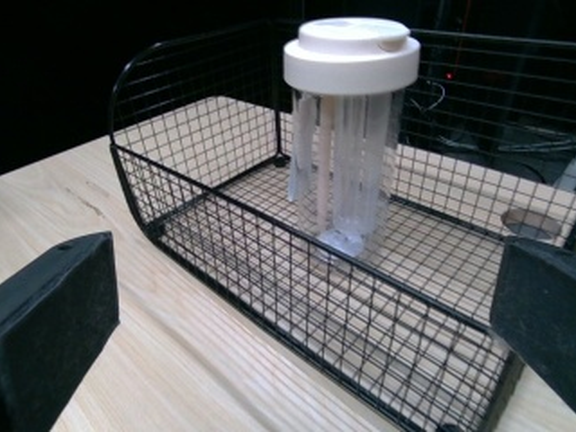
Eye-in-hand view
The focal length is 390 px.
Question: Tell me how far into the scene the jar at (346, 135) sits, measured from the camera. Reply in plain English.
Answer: From where the picture was taken, the jar at (346, 135) is about 9.9in away.

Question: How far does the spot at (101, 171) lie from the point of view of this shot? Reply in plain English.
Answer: The camera is separated from the spot at (101, 171) by 19.4in.

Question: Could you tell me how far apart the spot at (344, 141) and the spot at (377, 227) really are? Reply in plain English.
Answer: The estimated distance from the spot at (377, 227) to the spot at (344, 141) is 3.1in.

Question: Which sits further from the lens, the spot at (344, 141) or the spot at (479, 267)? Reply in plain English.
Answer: Between the spot at (479, 267) and the spot at (344, 141), the more distant from the lens is the spot at (479, 267).

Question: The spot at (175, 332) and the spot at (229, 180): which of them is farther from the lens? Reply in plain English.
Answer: Comparing the spot at (175, 332) with the spot at (229, 180), the object at greater depth is the spot at (229, 180).

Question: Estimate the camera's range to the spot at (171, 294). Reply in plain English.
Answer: The distance between the lens and the spot at (171, 294) is 12.4in.

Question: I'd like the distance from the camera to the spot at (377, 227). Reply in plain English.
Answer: Relative to the camera, the spot at (377, 227) sits at a depth of 11.8in.

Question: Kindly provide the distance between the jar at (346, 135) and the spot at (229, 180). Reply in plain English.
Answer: A string stretched from the jar at (346, 135) to the spot at (229, 180) would measure 8.8in.

